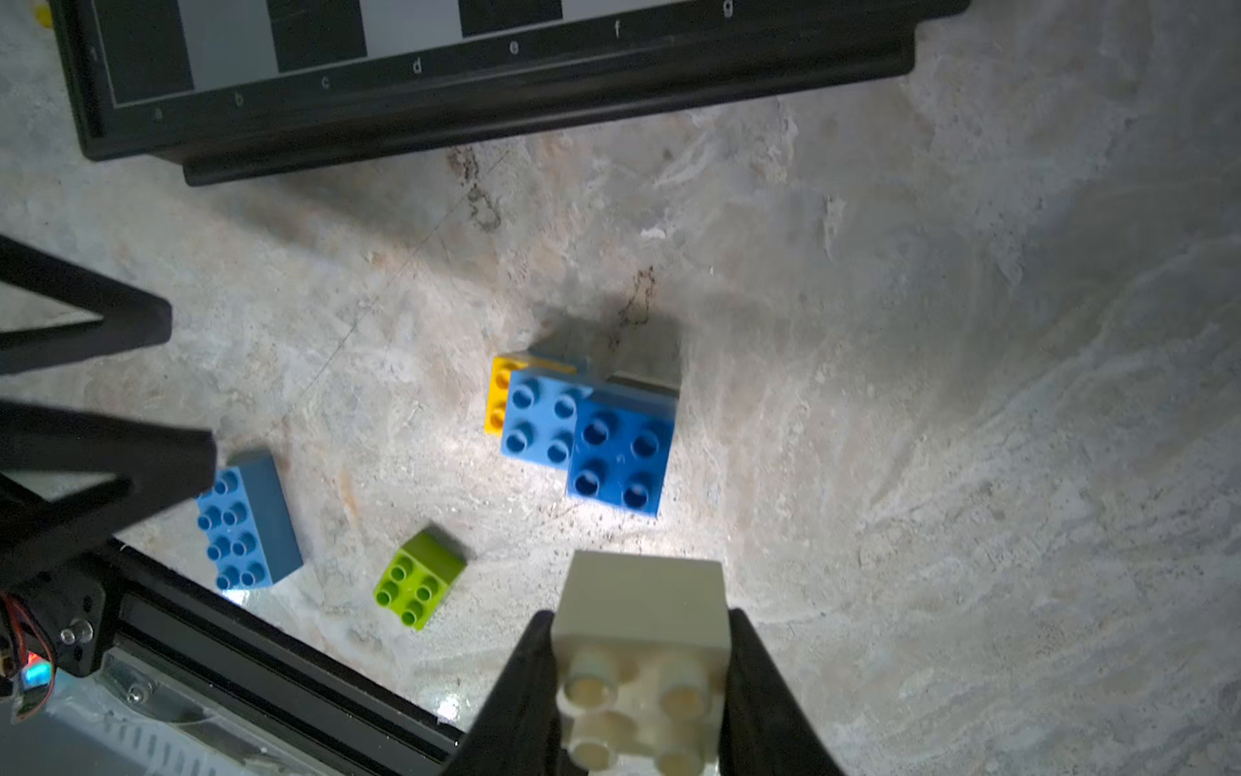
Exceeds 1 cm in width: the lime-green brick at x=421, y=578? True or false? True
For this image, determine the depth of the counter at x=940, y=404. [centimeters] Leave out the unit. 20.8
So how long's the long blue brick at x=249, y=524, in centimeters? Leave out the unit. 6.4
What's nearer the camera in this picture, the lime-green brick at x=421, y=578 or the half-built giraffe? half-built giraffe
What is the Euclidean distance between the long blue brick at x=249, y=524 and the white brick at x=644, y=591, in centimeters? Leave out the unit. 25.9
